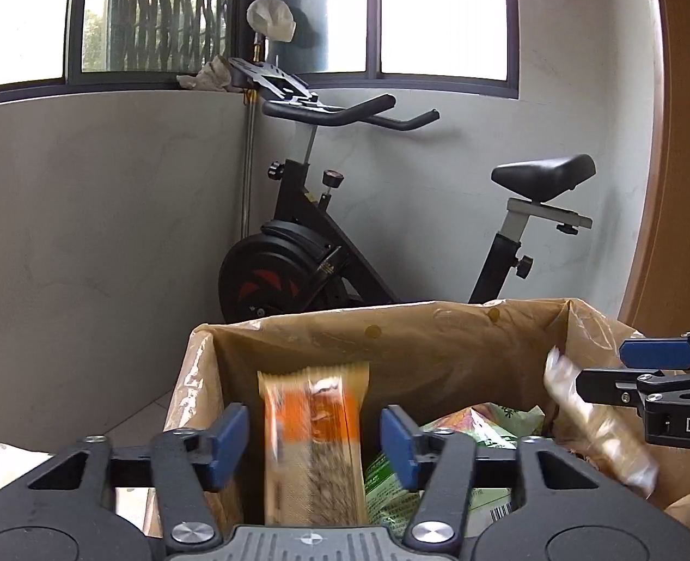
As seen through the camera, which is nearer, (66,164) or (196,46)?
(66,164)

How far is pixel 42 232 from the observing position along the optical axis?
0.687 meters

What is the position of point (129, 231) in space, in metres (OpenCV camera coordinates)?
(-0.522, -0.128, 0.889)

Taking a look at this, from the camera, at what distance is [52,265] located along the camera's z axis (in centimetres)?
71.8

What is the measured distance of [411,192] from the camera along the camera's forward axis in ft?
3.860

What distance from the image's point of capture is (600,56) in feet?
2.403

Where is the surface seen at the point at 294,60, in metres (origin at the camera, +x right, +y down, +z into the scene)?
(-0.165, -0.790, 1.292)

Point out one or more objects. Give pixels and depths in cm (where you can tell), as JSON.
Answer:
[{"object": "orange-and-tan wrapped snack bar", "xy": [312, 439]}, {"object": "black exercise bike", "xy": [320, 254], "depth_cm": 98.9}, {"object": "cracker packet", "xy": [597, 433]}]

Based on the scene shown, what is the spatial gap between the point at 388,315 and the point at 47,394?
2.986 ft

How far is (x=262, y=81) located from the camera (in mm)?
810

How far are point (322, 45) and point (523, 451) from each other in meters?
1.428

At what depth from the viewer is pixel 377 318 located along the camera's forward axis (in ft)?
0.799

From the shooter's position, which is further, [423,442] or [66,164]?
[66,164]

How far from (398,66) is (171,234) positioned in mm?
846

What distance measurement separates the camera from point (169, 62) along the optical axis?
1082 millimetres

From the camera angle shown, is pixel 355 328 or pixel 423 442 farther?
pixel 355 328

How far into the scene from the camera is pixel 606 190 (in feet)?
2.727

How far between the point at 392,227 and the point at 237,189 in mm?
484
